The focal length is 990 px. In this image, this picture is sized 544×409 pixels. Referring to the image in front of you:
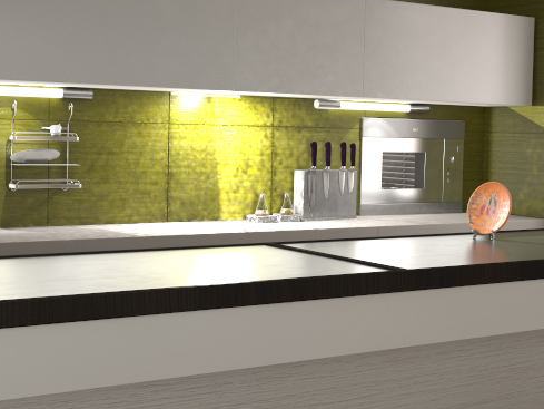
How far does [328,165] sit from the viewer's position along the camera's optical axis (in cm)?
439

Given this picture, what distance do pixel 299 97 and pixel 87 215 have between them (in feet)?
3.65

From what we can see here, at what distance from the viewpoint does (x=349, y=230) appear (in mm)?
4099

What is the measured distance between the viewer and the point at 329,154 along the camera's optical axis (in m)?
4.39

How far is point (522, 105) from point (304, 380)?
264 centimetres

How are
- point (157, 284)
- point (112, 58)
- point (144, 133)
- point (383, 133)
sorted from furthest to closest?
point (383, 133) > point (144, 133) > point (112, 58) > point (157, 284)

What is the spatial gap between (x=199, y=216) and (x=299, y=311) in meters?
1.96

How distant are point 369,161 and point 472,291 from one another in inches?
83.7

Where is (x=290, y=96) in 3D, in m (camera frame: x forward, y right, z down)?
(4.31, 0.08, -0.47)

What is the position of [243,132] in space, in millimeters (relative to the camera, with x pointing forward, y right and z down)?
(4318, -127, -318)

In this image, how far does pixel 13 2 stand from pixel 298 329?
5.69ft

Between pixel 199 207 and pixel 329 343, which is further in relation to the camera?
pixel 199 207

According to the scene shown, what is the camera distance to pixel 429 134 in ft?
16.1

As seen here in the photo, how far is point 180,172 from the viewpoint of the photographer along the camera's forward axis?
4168 mm

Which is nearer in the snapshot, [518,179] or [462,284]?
[462,284]

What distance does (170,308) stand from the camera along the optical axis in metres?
2.12

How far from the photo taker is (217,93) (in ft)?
13.5

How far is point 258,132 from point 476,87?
1.08 metres

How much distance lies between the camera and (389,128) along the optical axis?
475 centimetres

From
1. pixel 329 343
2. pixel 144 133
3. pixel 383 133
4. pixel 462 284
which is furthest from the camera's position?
pixel 383 133

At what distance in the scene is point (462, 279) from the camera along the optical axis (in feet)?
8.50

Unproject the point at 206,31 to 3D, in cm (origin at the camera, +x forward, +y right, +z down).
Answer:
(380, -25, -67)

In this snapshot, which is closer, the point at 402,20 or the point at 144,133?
the point at 144,133
